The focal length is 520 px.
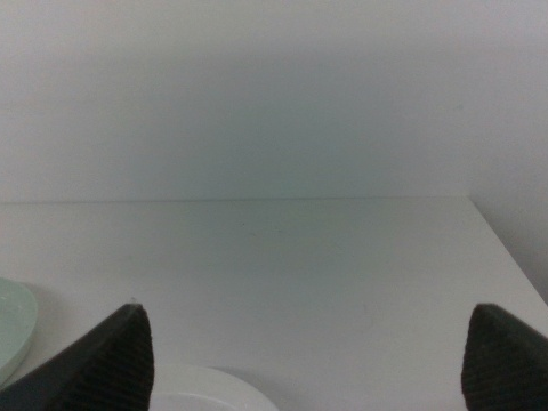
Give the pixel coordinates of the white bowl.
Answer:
[206,401]

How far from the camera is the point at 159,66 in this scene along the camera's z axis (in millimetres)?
601

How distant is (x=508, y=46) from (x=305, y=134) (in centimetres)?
24.8

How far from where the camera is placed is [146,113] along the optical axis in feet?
2.053

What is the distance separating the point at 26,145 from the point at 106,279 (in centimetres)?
25.4

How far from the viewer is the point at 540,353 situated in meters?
0.091

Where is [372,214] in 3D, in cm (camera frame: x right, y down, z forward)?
(11.9, 1.0, 62.3)

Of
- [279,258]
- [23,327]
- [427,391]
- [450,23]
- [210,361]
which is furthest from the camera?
[450,23]

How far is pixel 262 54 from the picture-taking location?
591 mm

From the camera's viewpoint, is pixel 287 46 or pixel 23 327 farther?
pixel 287 46

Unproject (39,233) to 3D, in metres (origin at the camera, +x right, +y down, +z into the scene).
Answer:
(-0.263, 0.031, 0.586)

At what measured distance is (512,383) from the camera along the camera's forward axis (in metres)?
0.096

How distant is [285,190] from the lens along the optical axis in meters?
0.662

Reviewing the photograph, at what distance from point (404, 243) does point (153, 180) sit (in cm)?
32.2

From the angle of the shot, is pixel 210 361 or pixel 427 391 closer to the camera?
pixel 427 391

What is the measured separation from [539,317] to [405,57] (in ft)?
1.027

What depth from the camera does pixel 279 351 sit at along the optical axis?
40.8 cm

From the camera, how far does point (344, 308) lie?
0.455m
